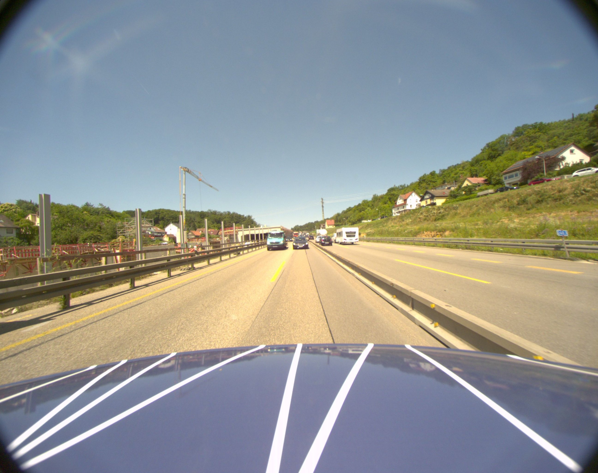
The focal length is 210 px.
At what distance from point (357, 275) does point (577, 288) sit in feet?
19.0

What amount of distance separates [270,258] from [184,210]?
73.7 meters

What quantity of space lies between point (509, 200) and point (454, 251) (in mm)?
34373

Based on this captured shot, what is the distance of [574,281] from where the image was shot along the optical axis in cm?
655

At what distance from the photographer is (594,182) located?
28673 mm

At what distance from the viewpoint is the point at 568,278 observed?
681 cm

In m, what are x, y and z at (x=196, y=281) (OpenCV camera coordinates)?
(-4.24, 1.73, 8.60)

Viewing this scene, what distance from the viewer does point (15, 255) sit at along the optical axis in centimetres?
2269

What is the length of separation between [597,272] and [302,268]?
442 inches

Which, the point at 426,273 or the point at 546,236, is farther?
the point at 546,236

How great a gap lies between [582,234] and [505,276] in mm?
11583

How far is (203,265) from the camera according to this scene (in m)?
13.7

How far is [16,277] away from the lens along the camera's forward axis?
2274 centimetres

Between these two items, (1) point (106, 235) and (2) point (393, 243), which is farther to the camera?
(1) point (106, 235)

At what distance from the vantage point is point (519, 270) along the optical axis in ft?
27.7

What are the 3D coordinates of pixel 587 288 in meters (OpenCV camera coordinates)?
(7.76, 1.34, 5.67)

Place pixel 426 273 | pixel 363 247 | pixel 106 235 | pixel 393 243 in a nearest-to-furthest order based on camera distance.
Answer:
pixel 426 273 → pixel 363 247 → pixel 393 243 → pixel 106 235

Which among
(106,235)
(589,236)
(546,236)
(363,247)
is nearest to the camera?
(589,236)

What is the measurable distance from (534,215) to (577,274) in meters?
34.0

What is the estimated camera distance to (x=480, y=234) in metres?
21.0

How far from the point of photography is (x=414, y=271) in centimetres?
885

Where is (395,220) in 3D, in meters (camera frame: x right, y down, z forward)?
(30.93, -5.76, 67.93)
